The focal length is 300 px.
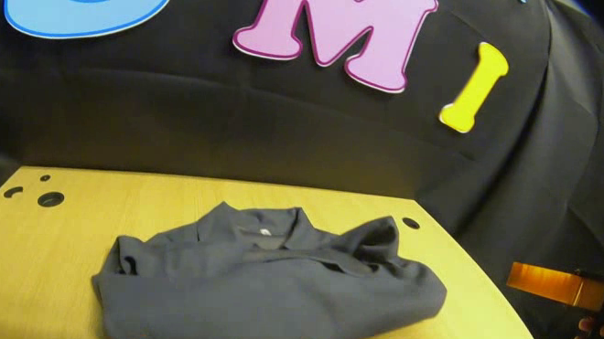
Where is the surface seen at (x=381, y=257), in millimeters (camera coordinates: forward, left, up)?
(472, -142, -162)

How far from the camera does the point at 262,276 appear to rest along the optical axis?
0.340 metres

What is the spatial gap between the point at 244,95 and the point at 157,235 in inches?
12.30

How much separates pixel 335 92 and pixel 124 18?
15.53 inches

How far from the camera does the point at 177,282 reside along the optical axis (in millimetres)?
295

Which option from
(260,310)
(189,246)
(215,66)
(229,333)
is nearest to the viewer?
(229,333)

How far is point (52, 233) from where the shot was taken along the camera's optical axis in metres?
0.324

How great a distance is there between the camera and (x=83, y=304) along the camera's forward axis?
23.9 cm

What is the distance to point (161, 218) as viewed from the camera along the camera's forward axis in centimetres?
45.1

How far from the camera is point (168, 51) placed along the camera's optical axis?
406 mm

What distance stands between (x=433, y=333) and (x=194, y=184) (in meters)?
0.570

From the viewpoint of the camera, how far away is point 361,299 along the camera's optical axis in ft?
1.228

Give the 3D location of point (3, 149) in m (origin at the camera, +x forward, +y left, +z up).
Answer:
(0.373, 0.600, 0.090)

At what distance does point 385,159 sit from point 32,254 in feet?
2.463

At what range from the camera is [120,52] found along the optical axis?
1.223 ft

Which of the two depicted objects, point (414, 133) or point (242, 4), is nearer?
point (242, 4)

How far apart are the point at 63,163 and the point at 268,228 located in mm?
464

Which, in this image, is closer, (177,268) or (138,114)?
(177,268)

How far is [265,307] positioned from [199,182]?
1.260 feet

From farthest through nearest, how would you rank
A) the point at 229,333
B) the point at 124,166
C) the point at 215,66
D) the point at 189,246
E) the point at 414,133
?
the point at 414,133, the point at 124,166, the point at 215,66, the point at 189,246, the point at 229,333

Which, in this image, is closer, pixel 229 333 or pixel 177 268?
pixel 229 333

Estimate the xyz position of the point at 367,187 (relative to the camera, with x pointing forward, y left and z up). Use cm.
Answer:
(76.5, -17.4, -4.9)

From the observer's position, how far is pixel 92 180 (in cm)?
49.0
